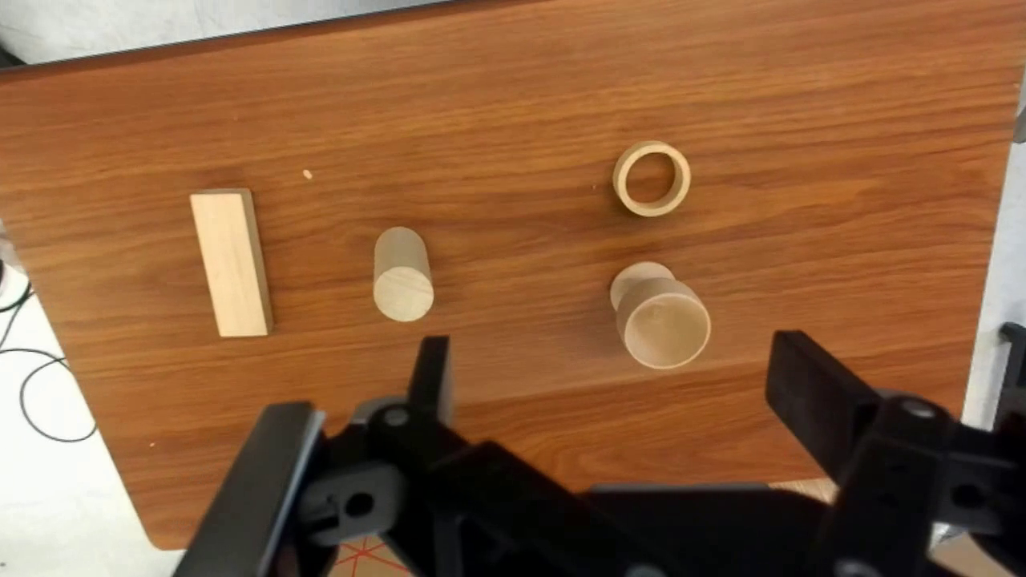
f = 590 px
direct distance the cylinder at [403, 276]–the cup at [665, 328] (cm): 15.2
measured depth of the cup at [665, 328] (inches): 13.4
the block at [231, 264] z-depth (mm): 355
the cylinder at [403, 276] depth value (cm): 31.0
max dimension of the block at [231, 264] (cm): 9.4
